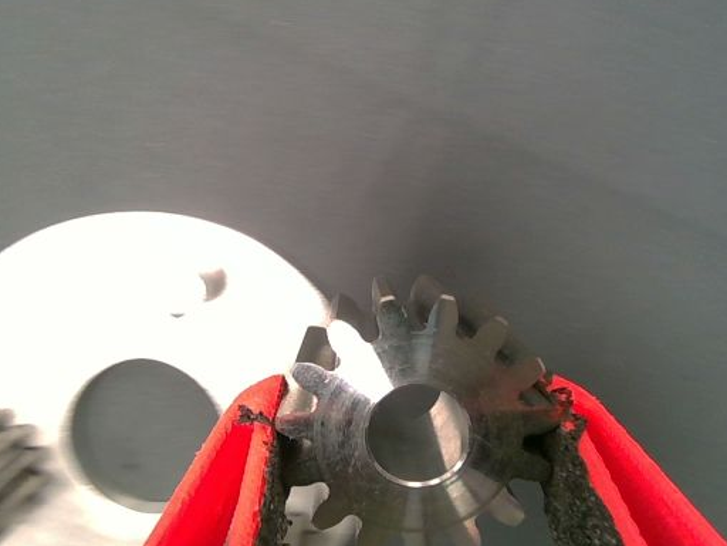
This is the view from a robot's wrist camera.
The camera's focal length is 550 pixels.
The photo places the surface at (161, 67) at a depth of 6.2 inches.
Of the surface at (29, 306) and the surface at (607, 445), the lower depth value goes to the surface at (607, 445).
The camera sees the surface at (547, 417) at a depth of 3.2 inches.
